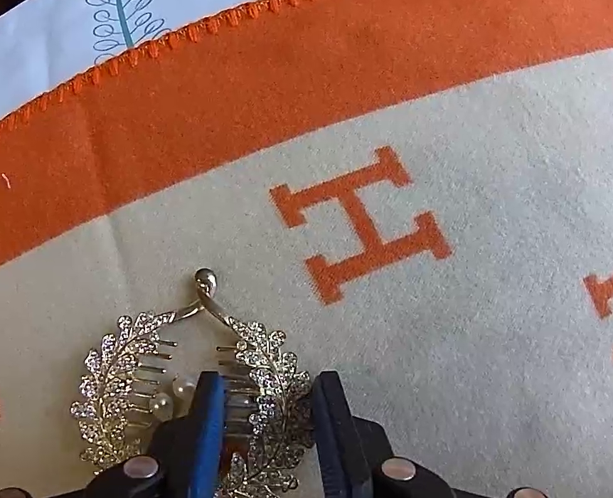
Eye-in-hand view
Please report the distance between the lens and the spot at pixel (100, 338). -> about 134 mm
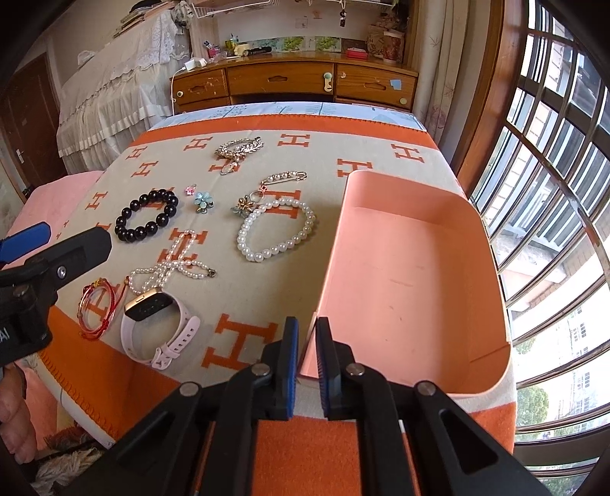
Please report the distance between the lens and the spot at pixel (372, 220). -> about 213 mm
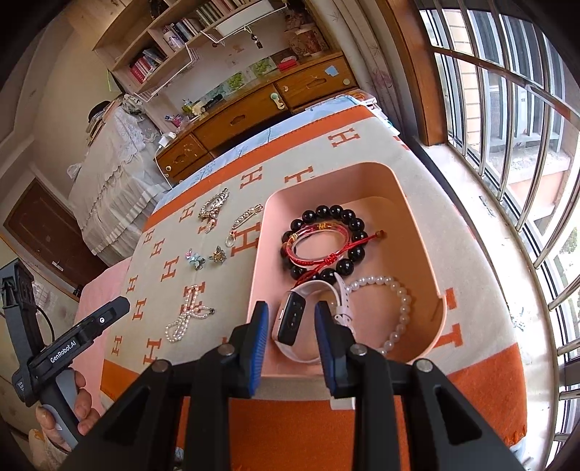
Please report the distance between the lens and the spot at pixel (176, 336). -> about 247 mm
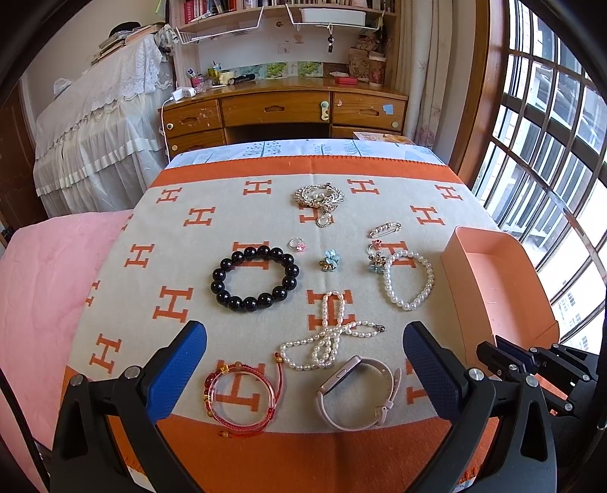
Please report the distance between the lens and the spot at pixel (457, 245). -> about 215 mm
